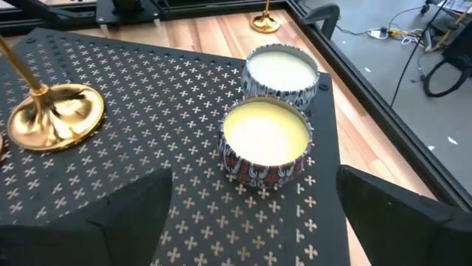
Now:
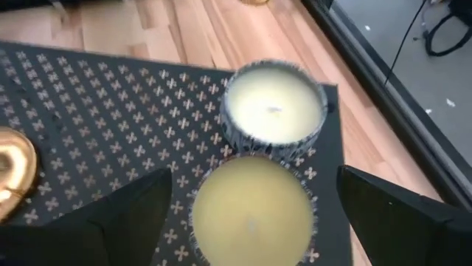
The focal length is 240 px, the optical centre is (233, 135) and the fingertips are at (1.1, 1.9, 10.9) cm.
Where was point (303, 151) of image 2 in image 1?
[303, 103]
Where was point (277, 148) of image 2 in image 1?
[284, 93]
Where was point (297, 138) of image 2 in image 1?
[299, 89]
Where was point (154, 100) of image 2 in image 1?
[179, 80]
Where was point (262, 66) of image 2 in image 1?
[273, 49]
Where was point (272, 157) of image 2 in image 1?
[280, 97]
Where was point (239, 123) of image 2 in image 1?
[254, 79]
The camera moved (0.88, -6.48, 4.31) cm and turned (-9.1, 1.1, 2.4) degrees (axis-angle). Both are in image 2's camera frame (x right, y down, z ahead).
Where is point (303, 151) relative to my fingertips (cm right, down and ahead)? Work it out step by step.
In image 1: (303, 103)
Lens distortion: small
With the camera's turn undone = (303, 103) rotated by (9.1, -1.1, -2.4) degrees = (298, 60)
Shift in y = 60 − 151 = -91 px
Pixels from centre = 60 − 135 = -75 px
Depth = (focal length × move down − pixels from centre × move ahead) ÷ shift = (240 × (-6.48) − (-75) × 4.31) ÷ (-91) = (-1555.2 − (-323.25)) ÷ (-91) = -1231.95 ÷ (-91) = 13.5 cm
Right of the camera = (x − centre x) × depth ÷ focal length = (303 − 233) × 13.5 ÷ 240 = 3.9 cm
Down from the camera = (y − centre y) × depth ÷ focal length = (151 − 135) × 13.5 ÷ 240 = 0.9 cm
Offset = (right, down, depth) − fingertips = (3.9, 0.9, 13.5) − (1.1, 1.9, 10.9) = (2.8, -1.0, 2.6) cm
If I closed now, would that point be between the fingertips? no
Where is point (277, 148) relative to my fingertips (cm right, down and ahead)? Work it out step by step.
In image 1: (284, 93)
Lens distortion: small
With the camera's turn undone = (284, 93) rotated by (9.1, -1.1, -2.4) degrees = (279, 50)
Shift in y = 50 − 148 = -98 px
Pixels from centre = 50 − 135 = -85 px
Depth = (focal length × move down − pixels from centre × move ahead) ÷ shift = (240 × (-6.48) − (-85) × 4.31) ÷ (-98) = (-1555.2 − (-366.35)) ÷ (-98) = -1188.85 ÷ (-98) = 12.1 cm
Right of the camera = (x − centre x) × depth ÷ focal length = (277 − 233) × 12.1 ÷ 240 = 2.2 cm
Down from the camera = (y − centre y) × depth ÷ focal length = (148 − 135) × 12.1 ÷ 240 = 0.7 cm
Offset = (right, down, depth) − fingertips = (2.2, 0.7, 12.1) − (1.1, 1.9, 10.9) = (1.1, -1.2, 1.2) cm
If I closed now, would that point be between the fingertips? no
